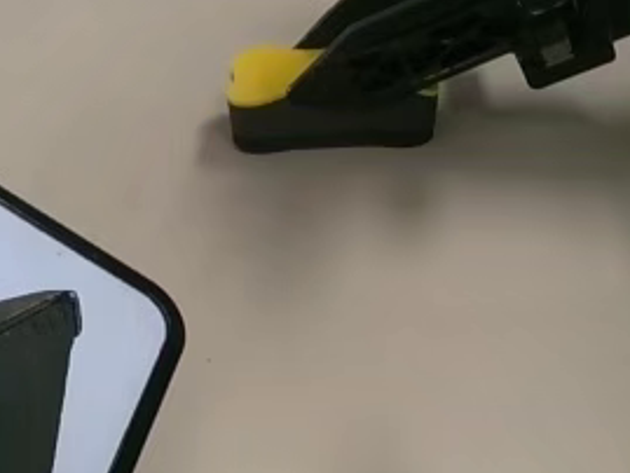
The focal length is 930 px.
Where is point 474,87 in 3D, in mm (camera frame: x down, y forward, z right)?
(-58, 362, 62)

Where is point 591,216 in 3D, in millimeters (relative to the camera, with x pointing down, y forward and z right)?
(-6, 295, 89)

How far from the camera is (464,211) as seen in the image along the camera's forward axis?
0.30 meters

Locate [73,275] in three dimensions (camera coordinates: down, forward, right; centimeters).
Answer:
(0.8, 19.8, -5.2)

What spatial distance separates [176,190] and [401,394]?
0.12m

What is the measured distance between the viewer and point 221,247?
11.37 inches

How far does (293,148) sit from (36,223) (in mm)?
132

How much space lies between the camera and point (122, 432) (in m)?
0.18

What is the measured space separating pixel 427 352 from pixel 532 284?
4.4cm

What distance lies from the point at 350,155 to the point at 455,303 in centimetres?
8.5

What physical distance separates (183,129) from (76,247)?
0.15m

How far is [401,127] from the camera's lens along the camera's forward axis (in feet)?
1.04

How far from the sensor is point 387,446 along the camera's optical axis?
0.723ft

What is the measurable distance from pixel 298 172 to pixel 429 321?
8.8 cm

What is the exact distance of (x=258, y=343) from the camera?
0.25m

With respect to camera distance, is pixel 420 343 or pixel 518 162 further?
pixel 518 162

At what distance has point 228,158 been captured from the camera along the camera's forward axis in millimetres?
329

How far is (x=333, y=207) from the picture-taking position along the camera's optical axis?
304 millimetres

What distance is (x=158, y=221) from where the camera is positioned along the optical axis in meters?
0.30
